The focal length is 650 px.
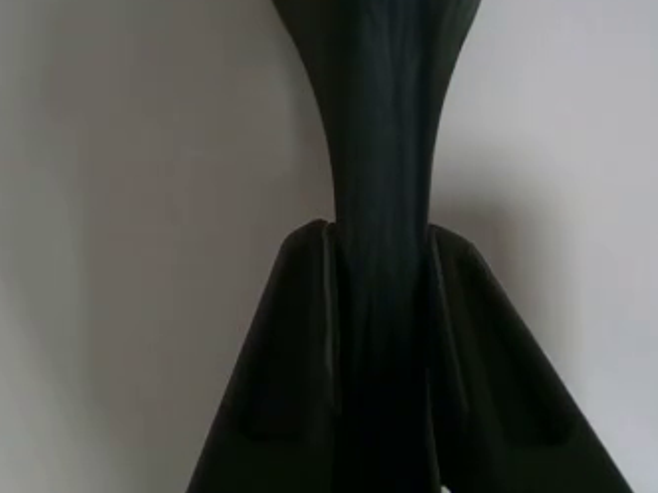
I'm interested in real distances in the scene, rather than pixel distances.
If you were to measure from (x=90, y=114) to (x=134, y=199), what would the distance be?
2.4cm

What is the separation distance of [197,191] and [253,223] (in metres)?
0.016

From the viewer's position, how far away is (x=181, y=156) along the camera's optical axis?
161mm

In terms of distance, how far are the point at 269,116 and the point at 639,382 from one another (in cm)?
11.1

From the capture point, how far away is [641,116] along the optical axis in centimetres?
15.5

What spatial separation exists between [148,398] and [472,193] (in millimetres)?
92

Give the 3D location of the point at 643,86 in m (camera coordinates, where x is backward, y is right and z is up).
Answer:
(-0.154, 0.074, 0.038)

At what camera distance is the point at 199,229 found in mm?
159

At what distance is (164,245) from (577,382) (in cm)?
10.6

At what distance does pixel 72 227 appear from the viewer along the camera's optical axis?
16.0 centimetres

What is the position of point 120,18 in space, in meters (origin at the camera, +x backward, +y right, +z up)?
(-0.161, -0.051, 0.056)

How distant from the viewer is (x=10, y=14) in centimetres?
16.3

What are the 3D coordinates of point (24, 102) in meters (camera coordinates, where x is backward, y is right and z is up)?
(-0.163, -0.076, 0.036)

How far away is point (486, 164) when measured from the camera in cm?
15.7

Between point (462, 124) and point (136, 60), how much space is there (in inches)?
3.20

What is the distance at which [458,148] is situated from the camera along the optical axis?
15.7 centimetres

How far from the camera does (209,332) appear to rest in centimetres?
15.7

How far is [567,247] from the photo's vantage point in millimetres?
158
